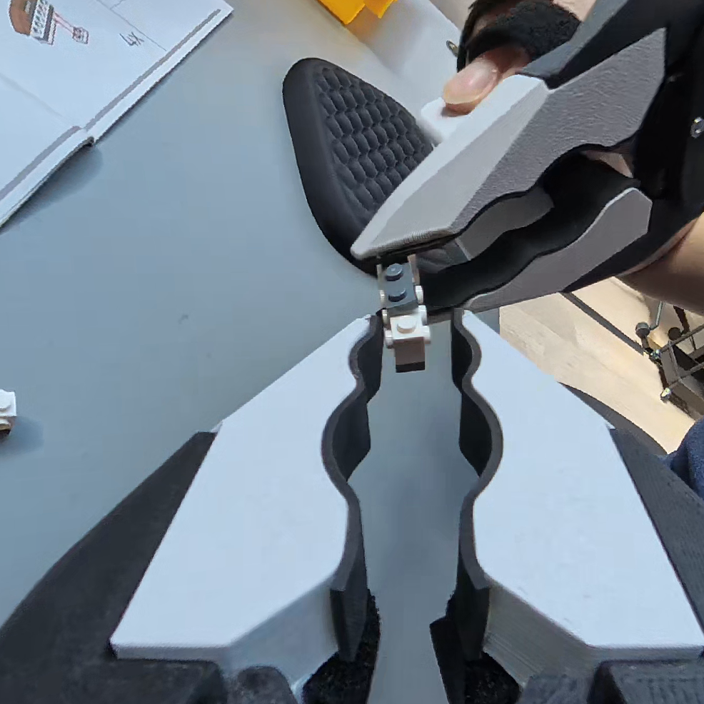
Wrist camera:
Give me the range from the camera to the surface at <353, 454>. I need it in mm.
107 mm, roughly.
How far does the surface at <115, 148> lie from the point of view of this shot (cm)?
Approximately 28.8 cm.
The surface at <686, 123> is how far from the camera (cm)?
Its depth is about 16.7 cm.
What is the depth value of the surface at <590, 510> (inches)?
Depth: 3.0 in.
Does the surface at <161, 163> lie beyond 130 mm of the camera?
Yes.
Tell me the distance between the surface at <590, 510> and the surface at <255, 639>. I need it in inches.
Close to 1.8 in.
